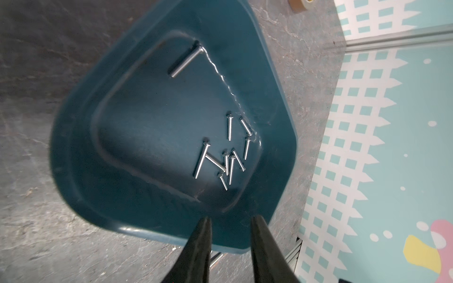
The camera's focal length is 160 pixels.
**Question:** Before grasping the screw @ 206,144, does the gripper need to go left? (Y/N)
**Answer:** Y

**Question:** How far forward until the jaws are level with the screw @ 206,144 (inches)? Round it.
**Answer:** 4

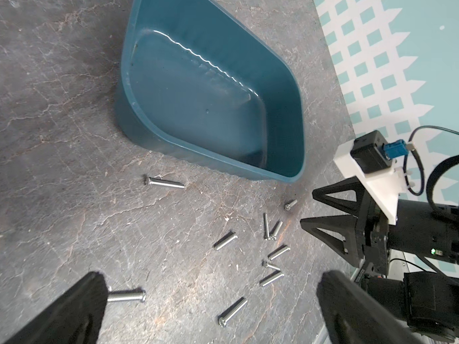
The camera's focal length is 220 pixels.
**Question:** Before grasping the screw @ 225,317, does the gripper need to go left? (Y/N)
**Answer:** N

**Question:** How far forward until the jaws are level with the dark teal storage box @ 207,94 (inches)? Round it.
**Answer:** 9

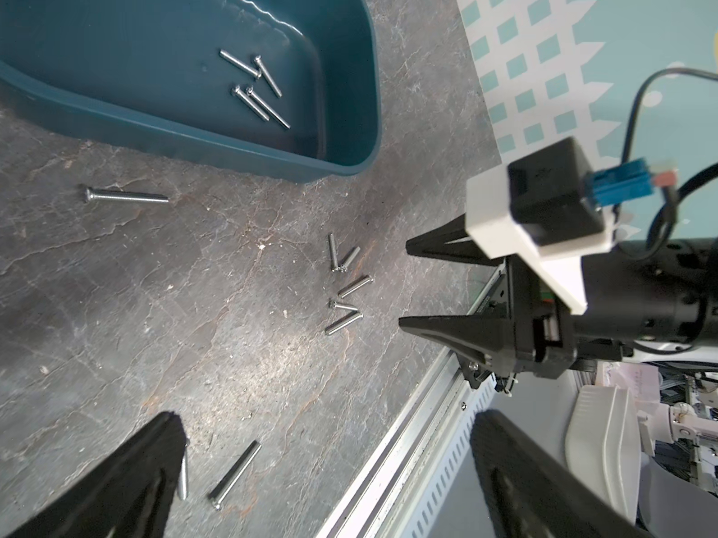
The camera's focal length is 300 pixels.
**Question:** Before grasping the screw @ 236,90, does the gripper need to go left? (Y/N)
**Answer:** Y

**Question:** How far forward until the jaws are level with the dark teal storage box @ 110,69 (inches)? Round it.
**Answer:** 6

